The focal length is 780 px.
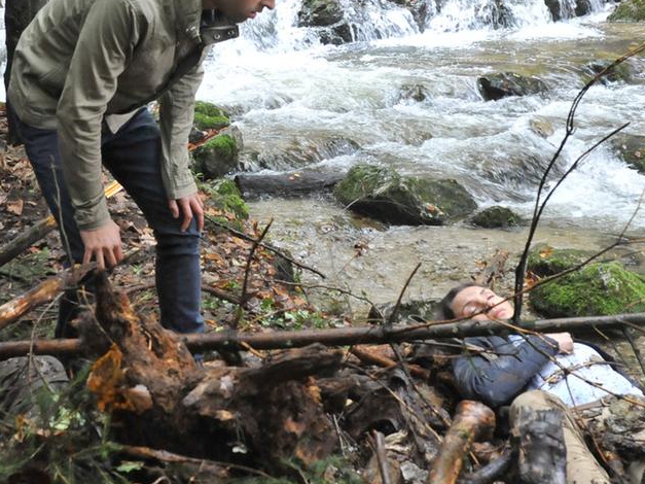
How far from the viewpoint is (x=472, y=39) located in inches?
646

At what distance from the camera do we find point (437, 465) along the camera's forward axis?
2.47 m

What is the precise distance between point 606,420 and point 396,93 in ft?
31.1

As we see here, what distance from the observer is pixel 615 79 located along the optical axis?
13553 mm

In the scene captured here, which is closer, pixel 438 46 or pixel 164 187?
pixel 164 187

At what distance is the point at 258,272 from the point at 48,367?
268cm

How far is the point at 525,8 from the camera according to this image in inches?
685

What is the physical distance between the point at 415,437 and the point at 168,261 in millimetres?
1267

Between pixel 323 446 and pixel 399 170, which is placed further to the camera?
pixel 399 170

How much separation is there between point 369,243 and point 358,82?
18.8ft

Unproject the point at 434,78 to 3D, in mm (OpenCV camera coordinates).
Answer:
(1798, -2679, 13138)

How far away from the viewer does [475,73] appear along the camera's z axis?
44.1ft

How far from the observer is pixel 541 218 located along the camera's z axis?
8889mm

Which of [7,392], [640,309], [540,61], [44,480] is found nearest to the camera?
[44,480]

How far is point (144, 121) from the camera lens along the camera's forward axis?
3.18 metres

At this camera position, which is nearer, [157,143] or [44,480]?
[44,480]

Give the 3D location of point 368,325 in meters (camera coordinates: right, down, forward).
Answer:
(0.17, 0.32, 3.05)

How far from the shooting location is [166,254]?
3.32 m

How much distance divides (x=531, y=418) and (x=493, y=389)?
2.86 feet

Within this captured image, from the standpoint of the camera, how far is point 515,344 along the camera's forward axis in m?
3.79

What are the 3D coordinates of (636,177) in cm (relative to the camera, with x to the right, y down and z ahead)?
(376, -79, 1012)

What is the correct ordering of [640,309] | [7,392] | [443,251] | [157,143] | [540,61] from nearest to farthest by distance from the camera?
[7,392]
[157,143]
[640,309]
[443,251]
[540,61]

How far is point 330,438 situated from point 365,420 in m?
0.37
